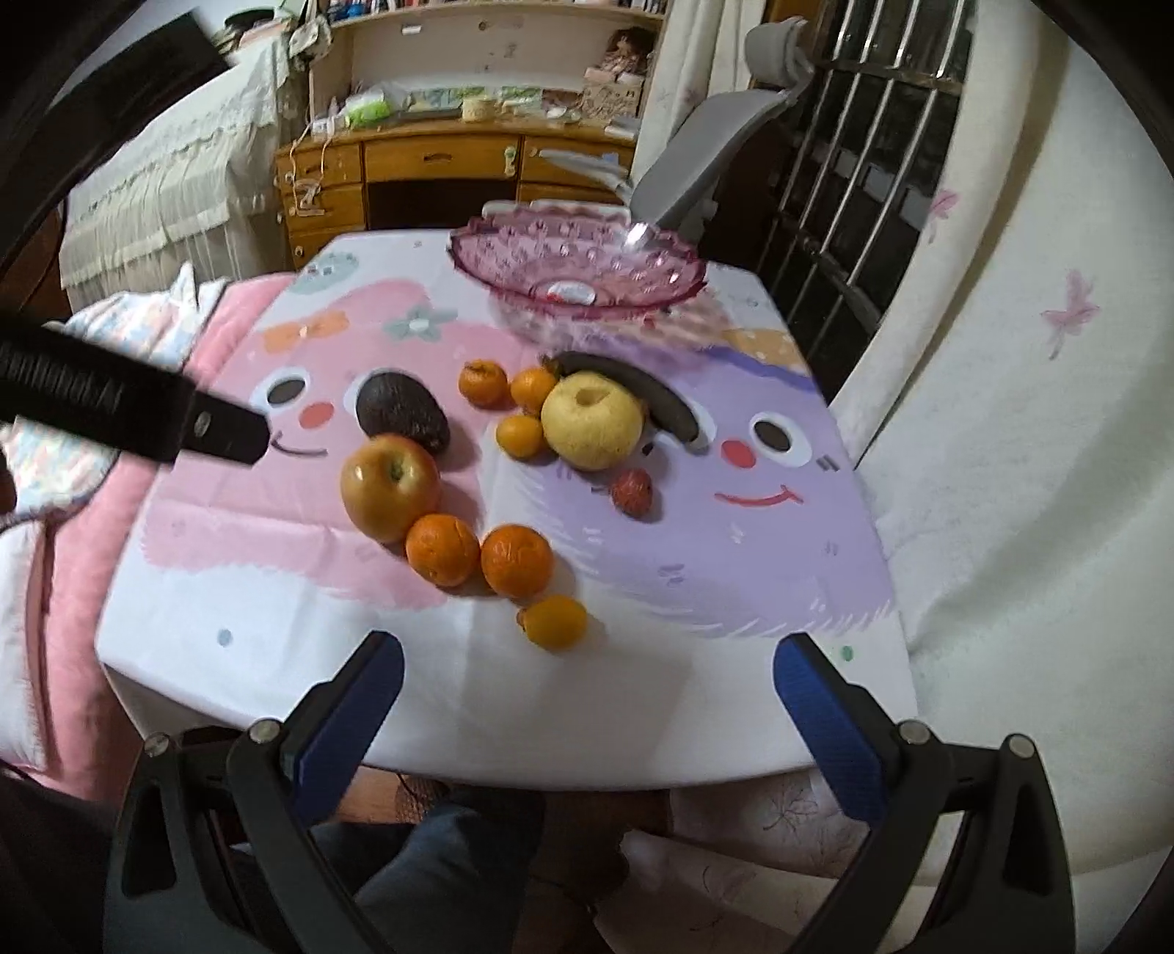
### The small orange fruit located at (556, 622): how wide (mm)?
roughly 37 millimetres

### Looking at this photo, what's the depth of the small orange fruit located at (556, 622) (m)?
roughly 0.243 metres

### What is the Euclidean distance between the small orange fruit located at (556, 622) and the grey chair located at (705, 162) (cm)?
roughly 71.7 centimetres

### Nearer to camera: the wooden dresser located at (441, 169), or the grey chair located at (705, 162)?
the grey chair

